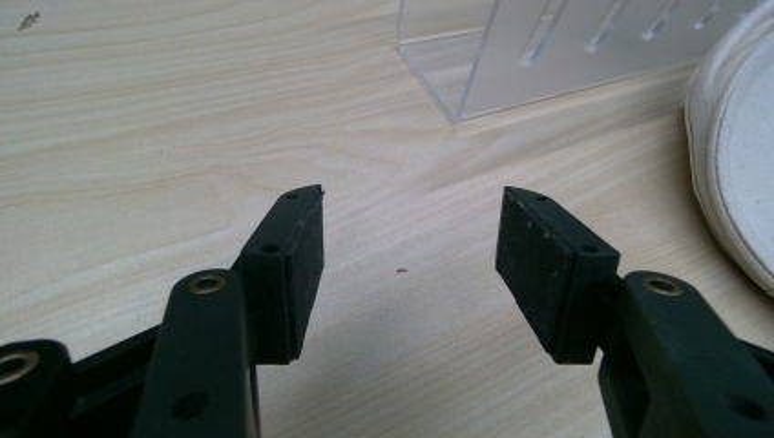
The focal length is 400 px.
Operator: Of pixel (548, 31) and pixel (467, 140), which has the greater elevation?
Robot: It's pixel (548, 31).
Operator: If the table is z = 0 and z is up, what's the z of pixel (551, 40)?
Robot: Its height is 3.7 centimetres.
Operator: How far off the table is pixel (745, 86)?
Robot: Its height is 3.6 centimetres.
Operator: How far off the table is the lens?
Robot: It's 12.5 centimetres up.
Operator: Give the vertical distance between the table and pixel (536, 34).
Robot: It's 4.2 centimetres up.
